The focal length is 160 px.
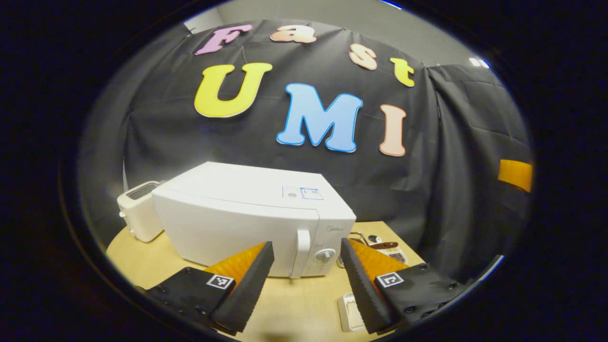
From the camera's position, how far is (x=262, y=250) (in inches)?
4.85

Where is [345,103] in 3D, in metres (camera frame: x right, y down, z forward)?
(0.177, -0.354, 0.592)

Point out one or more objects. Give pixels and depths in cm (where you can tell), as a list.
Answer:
- counter (294, 308)
- white toaster (138, 211)
- microwave oven (246, 216): 23.4 cm

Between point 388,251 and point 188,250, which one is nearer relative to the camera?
point 188,250

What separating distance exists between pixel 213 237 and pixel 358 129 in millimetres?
688

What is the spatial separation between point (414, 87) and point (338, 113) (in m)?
0.63

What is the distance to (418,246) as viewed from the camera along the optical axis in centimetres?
69.1

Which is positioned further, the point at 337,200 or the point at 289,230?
the point at 337,200

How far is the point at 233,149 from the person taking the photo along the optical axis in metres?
0.56

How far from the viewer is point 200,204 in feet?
0.72

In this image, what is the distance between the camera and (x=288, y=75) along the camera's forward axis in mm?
527

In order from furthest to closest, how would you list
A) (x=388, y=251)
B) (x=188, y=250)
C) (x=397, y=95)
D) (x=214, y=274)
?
1. (x=397, y=95)
2. (x=388, y=251)
3. (x=188, y=250)
4. (x=214, y=274)

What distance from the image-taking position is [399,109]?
633 mm

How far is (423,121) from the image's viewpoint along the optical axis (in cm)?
65.9

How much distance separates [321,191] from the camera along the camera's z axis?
36.9cm

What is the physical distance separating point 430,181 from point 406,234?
0.40 m

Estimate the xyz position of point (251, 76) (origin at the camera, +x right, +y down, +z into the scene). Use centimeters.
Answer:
(-23.0, -47.4, 49.5)

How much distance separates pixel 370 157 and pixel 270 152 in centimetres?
44.8
